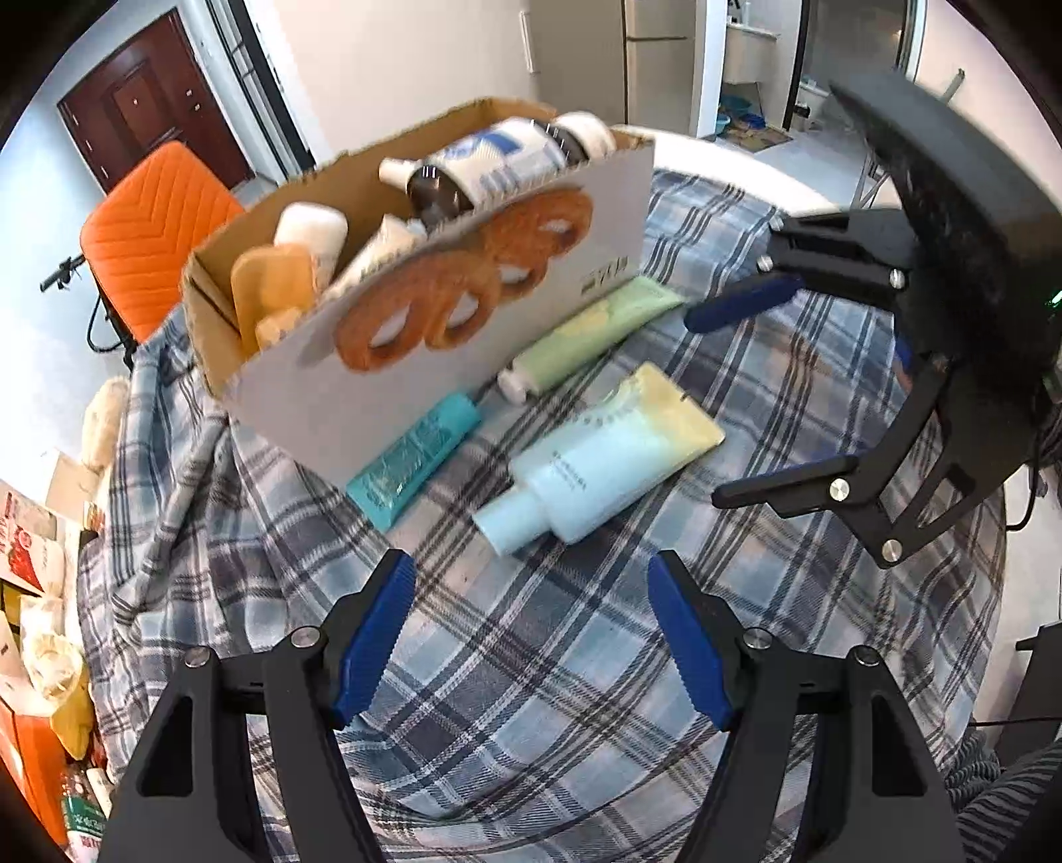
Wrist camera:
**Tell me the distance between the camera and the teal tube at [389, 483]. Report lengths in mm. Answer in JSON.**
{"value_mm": 174}

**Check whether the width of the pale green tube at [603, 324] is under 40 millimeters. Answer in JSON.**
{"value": true}

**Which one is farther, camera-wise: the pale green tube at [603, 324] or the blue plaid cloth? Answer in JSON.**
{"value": "pale green tube"}

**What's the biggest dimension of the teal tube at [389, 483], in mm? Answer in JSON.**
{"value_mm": 71}

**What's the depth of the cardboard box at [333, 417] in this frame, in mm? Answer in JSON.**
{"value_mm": 143}

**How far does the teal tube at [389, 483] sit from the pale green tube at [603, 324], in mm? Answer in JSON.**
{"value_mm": 126}

